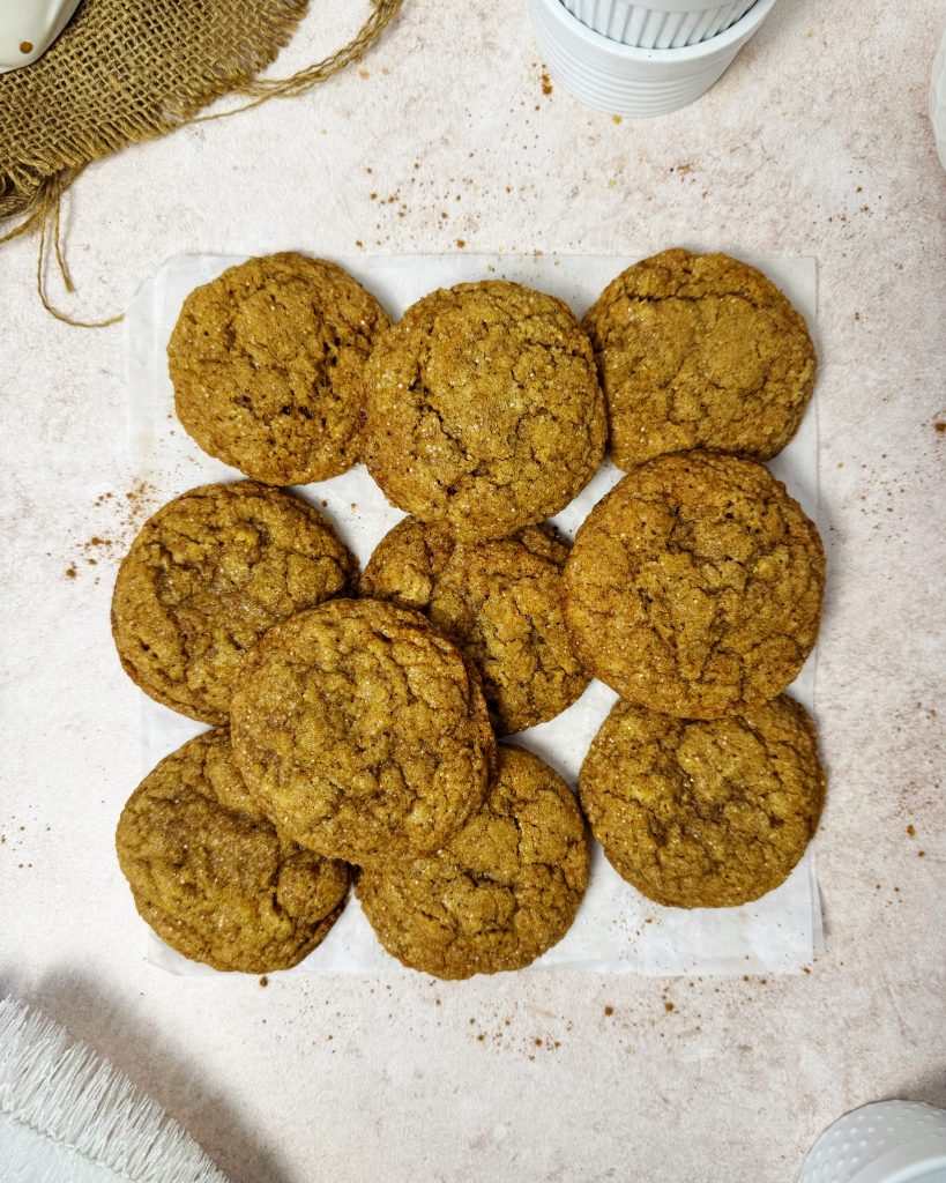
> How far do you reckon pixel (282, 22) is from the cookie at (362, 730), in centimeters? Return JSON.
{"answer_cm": 25.1}
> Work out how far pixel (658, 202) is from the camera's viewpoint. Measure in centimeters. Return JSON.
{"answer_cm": 31.1}
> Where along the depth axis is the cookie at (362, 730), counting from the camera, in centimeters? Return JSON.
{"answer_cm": 26.8}
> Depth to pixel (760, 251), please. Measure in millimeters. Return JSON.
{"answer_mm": 312}
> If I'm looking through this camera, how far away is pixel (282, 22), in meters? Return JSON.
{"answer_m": 0.306}
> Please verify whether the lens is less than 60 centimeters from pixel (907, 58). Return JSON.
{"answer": true}
